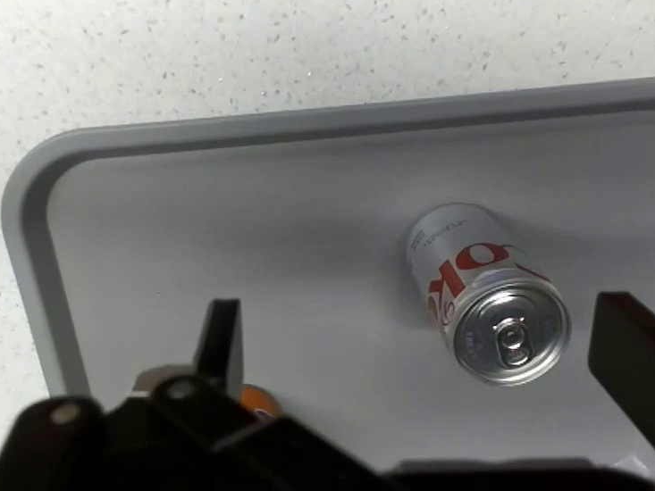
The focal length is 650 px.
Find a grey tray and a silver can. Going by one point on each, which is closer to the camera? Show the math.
Grey tray: at (271, 203), depth ≈ 37.6 cm
Silver can: at (476, 277), depth ≈ 29.8 cm
Compare the depths: 29.8 < 37.6
Closer: silver can
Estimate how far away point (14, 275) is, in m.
0.371
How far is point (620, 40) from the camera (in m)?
0.350
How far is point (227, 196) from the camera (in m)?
0.373
